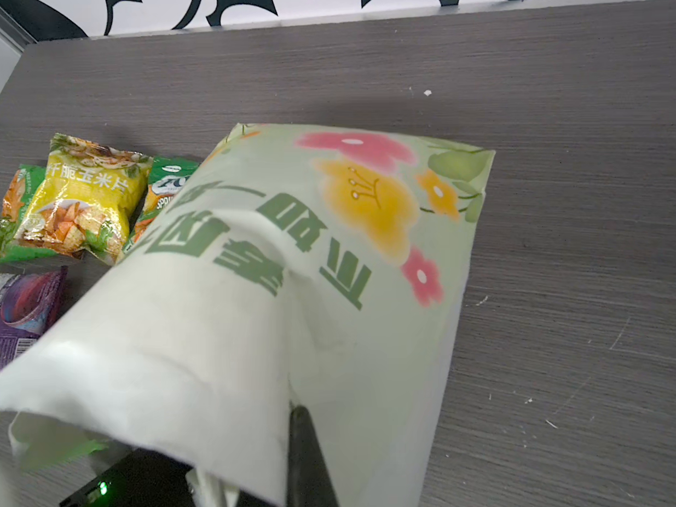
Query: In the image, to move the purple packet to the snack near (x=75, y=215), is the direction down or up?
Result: up
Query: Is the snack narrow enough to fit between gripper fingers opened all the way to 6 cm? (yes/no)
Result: no
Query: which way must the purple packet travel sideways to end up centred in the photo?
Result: right
